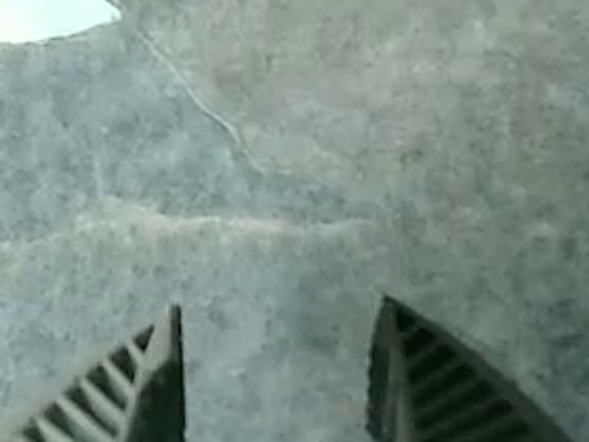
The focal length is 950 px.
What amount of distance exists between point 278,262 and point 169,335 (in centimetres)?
3.0

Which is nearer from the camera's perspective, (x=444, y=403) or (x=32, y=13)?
(x=444, y=403)

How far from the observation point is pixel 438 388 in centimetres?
10.9

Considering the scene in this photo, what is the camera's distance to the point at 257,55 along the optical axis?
15.2 centimetres

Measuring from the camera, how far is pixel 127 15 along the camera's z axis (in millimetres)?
159

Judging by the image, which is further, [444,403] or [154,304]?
[154,304]

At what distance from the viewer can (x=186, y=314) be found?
0.487 ft

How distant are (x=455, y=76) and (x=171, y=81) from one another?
0.046m

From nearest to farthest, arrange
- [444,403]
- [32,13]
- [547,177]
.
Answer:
[444,403] → [547,177] → [32,13]

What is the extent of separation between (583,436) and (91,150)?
88mm

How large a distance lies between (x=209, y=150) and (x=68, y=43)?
3.3 cm

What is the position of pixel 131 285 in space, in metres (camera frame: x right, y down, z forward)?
(-0.026, 0.010, 0.152)

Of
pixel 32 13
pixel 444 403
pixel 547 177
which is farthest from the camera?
pixel 32 13

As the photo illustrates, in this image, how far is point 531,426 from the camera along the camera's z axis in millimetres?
102

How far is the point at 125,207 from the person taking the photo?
0.155 metres

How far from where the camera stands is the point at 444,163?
0.143 m

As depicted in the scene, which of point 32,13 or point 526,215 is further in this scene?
point 32,13

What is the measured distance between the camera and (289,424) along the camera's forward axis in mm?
144

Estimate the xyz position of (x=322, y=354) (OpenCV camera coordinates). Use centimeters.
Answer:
(0.4, 2.0, 14.4)

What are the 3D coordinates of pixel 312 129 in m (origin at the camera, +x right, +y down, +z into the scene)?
(0.003, -0.014, 0.149)

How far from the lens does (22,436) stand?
102 mm

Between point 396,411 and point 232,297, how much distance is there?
47mm

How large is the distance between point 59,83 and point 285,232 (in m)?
0.048
